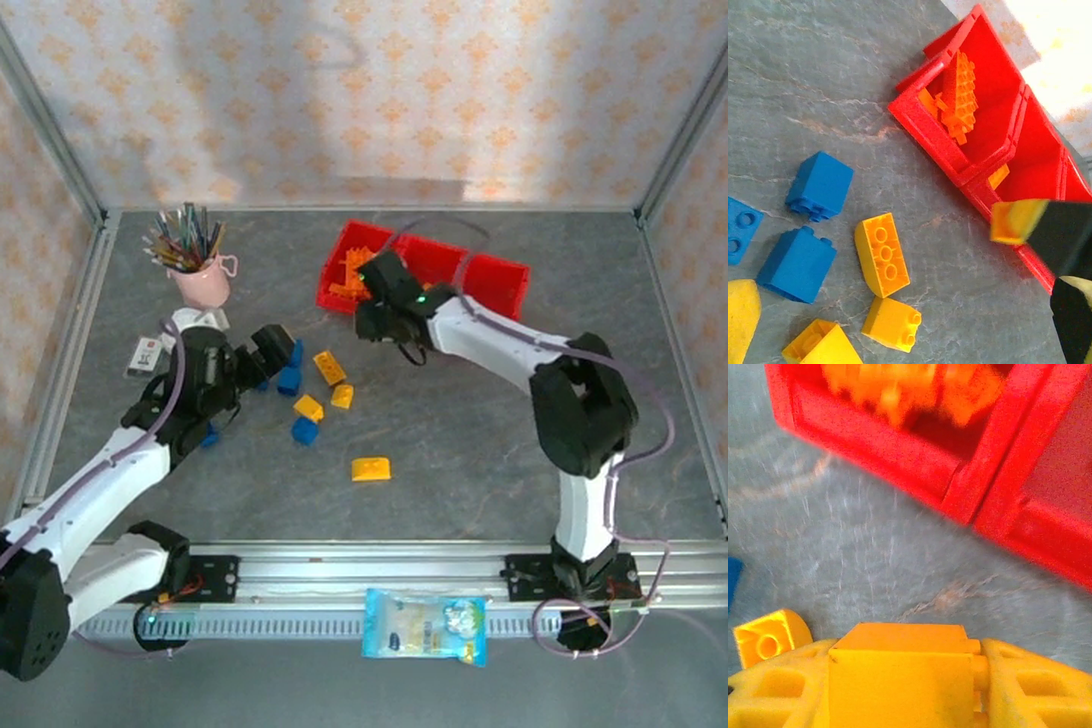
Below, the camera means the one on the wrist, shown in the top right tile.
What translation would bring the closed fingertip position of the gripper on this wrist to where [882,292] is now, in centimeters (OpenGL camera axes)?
(-2.0, -5.4, -14.3)

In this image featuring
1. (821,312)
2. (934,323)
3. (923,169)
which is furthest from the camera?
(923,169)

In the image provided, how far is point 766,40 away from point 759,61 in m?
0.02

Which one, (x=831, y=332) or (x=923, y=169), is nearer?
(x=831, y=332)

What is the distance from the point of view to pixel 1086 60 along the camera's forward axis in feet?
1.85

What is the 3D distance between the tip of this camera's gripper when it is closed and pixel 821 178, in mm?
139

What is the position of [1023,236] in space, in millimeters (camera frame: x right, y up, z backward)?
(84, -40, -223)

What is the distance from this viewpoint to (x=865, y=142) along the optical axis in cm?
28.9

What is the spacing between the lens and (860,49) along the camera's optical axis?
0.31 meters

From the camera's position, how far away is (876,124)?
0.30 meters

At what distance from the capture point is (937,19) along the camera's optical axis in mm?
438

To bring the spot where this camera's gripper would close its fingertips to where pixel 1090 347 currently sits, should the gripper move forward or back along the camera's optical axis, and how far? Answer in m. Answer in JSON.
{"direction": "back", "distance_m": 0.017}

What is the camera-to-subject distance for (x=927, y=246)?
31.6 centimetres

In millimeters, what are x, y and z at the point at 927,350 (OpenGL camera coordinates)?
(16, -162, -284)

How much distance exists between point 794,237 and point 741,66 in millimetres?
139

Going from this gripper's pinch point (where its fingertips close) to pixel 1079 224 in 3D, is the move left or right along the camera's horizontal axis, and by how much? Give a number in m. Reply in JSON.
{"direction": "right", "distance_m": 0.115}

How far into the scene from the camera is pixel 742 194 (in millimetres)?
202

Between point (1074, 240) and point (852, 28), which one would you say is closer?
point (1074, 240)

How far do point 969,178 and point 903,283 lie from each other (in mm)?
137

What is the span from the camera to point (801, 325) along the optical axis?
0.21 meters

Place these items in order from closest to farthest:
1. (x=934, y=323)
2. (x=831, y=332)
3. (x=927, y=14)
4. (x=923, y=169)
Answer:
(x=831, y=332)
(x=934, y=323)
(x=923, y=169)
(x=927, y=14)

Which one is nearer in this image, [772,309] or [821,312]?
[772,309]

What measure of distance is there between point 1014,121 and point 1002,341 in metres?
0.27

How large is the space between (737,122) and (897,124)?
0.16 meters

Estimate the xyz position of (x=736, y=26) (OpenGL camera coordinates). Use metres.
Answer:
(-0.135, 0.121, -0.225)

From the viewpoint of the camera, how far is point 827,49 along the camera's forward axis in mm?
283

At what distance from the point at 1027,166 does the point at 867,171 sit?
285 millimetres
